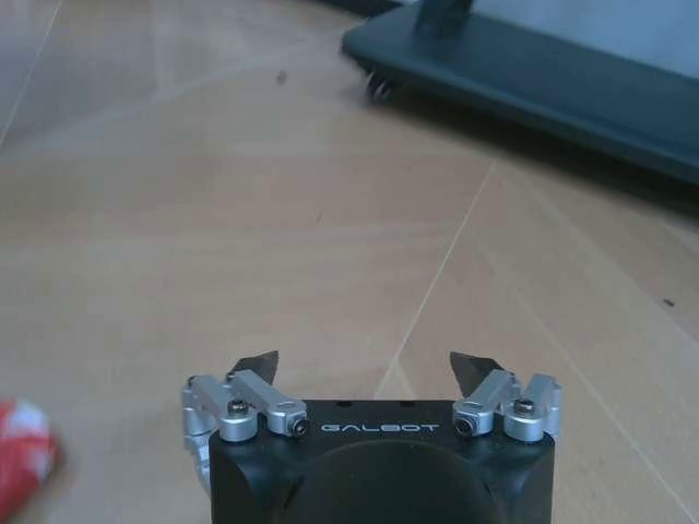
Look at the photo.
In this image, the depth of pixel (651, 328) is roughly 0.39 metres.
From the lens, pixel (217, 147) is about 0.47 metres away.
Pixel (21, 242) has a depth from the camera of 0.32 metres.
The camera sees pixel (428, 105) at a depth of 0.66 metres.
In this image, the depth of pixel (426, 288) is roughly 0.37 metres.
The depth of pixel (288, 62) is 0.69 metres.
